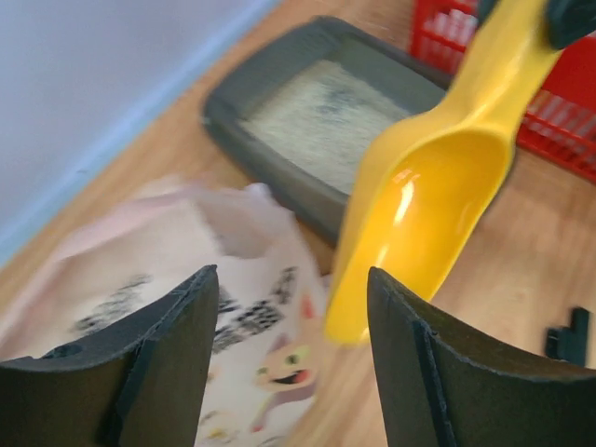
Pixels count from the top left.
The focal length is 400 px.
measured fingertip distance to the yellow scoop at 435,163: 77 mm
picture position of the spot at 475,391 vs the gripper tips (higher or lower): lower
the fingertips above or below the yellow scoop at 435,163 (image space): below
